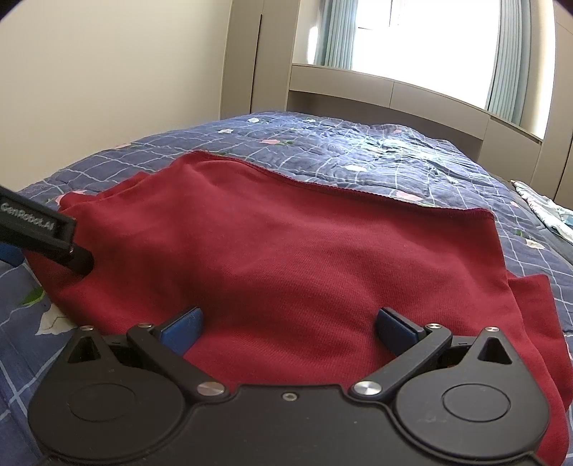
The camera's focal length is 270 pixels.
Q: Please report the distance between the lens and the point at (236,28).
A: Maybe 1488mm.
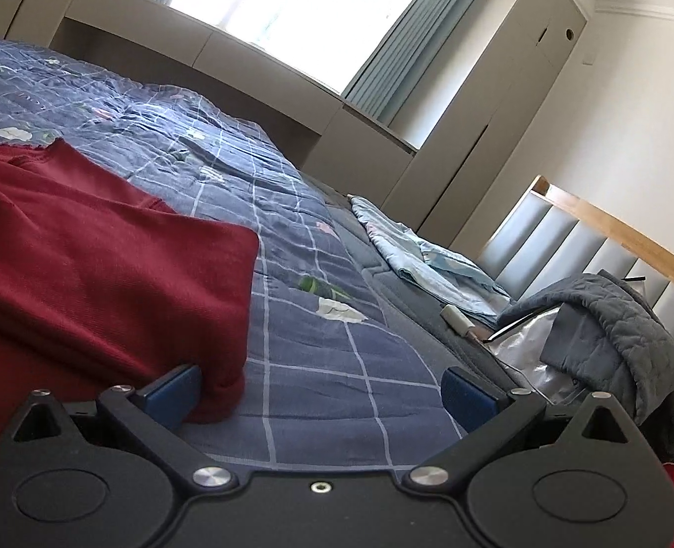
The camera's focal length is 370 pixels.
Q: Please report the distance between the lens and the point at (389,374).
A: Maybe 255mm.
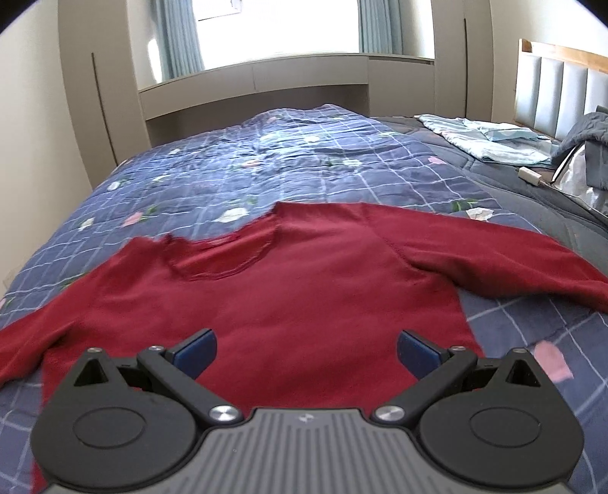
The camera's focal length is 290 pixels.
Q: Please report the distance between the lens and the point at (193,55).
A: Maybe 1574mm.
